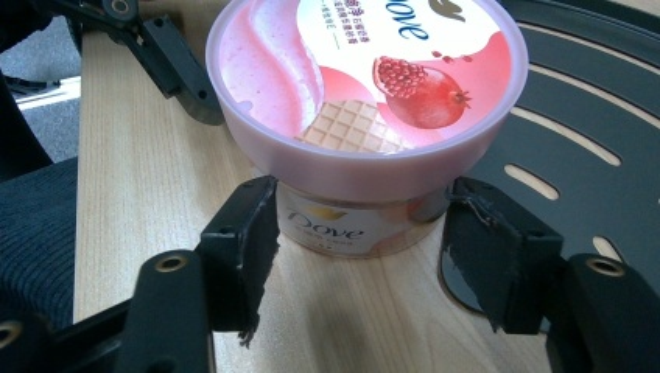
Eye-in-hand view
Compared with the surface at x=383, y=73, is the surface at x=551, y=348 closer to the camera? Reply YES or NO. YES
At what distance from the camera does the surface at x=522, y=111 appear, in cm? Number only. 18.0
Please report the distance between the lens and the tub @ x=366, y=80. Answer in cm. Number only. 9.6
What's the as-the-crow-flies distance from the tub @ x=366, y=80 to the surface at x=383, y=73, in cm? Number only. 0.6
